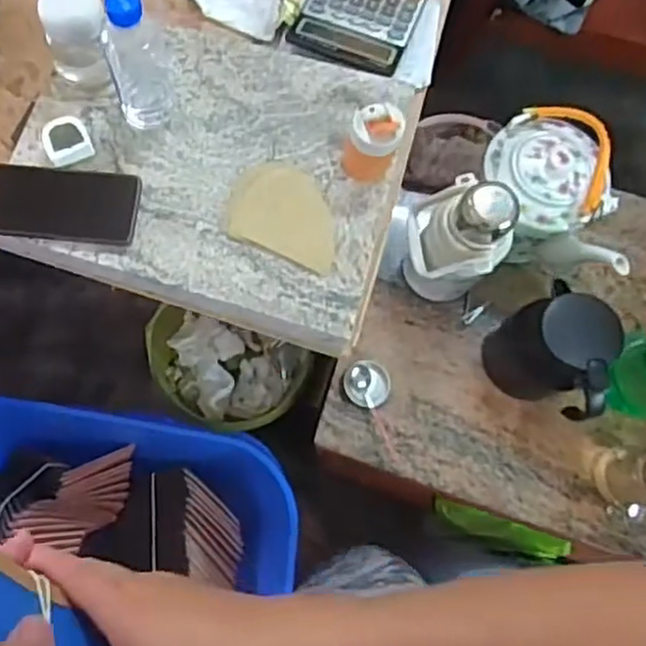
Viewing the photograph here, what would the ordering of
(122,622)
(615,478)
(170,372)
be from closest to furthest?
1. (122,622)
2. (615,478)
3. (170,372)

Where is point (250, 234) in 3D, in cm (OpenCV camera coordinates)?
(-7.6, -9.2, 69.5)

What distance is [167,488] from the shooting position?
114.8 centimetres

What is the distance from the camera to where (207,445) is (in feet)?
3.793

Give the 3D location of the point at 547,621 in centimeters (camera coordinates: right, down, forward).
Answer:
(10.5, 14.2, 36.8)

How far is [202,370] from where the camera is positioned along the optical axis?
47.36 inches

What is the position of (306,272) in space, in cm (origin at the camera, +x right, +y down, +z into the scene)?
(-1.9, -5.3, 69.6)

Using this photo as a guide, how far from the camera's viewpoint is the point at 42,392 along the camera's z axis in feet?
4.772

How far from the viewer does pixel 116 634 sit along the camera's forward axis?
361 millimetres

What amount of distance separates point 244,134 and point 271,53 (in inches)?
4.25

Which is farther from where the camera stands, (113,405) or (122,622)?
(113,405)

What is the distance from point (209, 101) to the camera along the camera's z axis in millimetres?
735

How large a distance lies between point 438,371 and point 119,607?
2.250 feet

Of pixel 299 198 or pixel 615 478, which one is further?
pixel 615 478

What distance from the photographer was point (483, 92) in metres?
1.481

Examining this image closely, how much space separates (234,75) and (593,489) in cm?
69.2

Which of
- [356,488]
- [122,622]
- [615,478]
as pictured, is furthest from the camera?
[356,488]

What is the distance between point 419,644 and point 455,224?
1.792 feet

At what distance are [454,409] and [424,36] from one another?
0.494 m

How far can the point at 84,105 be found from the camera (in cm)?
72.0

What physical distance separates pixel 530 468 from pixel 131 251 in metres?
0.610

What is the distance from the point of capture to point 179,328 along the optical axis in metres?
1.200
